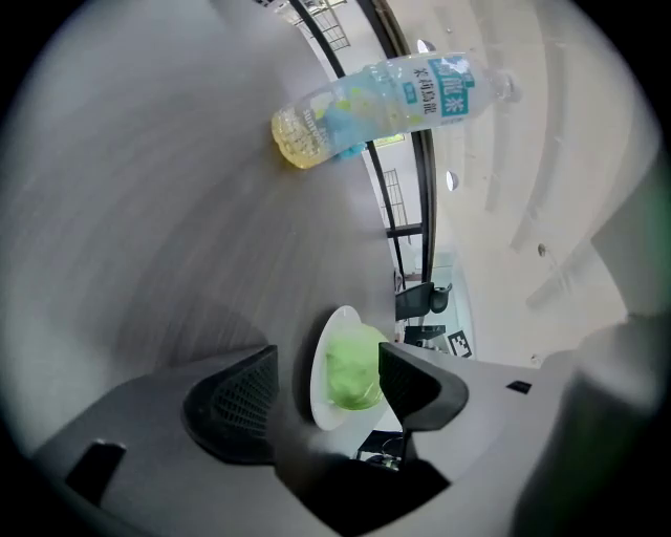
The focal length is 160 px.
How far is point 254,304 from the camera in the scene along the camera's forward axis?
8.9cm

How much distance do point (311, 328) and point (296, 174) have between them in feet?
0.48

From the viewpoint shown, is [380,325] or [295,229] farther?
[380,325]

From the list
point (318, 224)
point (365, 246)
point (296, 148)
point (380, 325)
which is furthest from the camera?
point (380, 325)

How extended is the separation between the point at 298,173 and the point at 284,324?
0.14 meters

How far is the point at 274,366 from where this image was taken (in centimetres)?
7.8

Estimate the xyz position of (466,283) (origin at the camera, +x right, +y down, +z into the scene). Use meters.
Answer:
(3.204, 0.352, 3.199)

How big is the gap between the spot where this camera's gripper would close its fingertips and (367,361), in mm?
30

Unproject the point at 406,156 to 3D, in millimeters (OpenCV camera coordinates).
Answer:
(2790, -4375, 5079)

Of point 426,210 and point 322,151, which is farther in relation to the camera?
point 426,210

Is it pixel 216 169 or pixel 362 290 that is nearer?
pixel 216 169

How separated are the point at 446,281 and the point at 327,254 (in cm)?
518.4

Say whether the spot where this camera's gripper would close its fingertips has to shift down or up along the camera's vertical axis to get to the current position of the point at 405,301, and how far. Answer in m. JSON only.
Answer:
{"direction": "down", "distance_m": 0.177}

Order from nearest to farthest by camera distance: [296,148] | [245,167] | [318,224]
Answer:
[245,167]
[296,148]
[318,224]

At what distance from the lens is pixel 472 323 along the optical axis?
2.82 meters

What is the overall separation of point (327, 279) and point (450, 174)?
459.8 cm

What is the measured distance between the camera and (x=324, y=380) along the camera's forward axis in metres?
0.12

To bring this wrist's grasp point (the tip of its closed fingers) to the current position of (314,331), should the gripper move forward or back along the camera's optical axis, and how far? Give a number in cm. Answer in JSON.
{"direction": "forward", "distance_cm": 2.5}

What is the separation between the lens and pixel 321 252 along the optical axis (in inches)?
6.69

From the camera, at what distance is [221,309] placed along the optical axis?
0.07 meters

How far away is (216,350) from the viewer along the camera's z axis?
6.4 centimetres

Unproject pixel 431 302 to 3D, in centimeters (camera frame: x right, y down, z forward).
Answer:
(74.3, 25.6, 108.9)

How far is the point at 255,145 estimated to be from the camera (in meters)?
0.09

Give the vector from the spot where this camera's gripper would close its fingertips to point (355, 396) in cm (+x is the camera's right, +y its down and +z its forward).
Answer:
(1.0, 5.4, 0.2)

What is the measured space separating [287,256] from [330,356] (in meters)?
0.09

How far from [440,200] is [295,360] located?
236.25 inches

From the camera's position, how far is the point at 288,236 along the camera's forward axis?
124 millimetres
